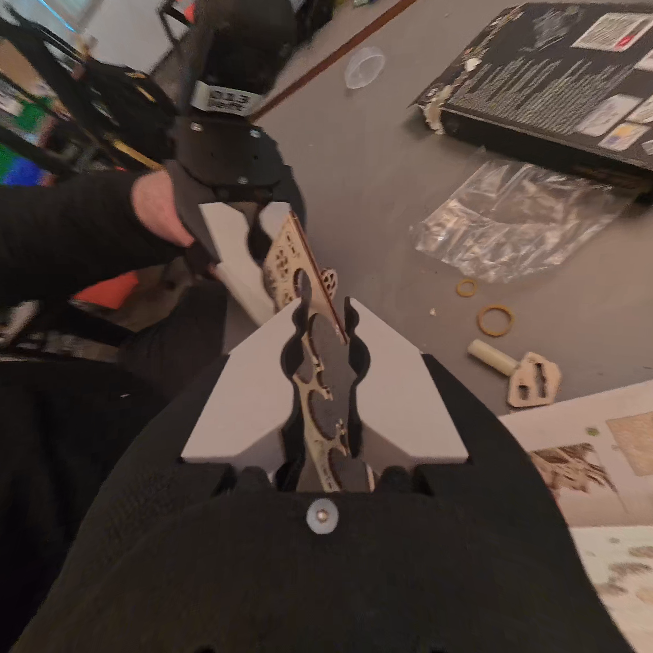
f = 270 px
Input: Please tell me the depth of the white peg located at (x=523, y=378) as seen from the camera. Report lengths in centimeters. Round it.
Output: 15 cm
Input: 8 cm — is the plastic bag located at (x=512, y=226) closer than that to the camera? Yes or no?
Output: no
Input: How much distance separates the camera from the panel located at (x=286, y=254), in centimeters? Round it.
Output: 16 cm
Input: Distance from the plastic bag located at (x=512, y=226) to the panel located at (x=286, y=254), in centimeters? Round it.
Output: 15 cm
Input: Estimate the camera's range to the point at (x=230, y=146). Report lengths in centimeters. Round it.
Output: 19 cm
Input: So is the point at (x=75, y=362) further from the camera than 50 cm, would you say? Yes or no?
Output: no
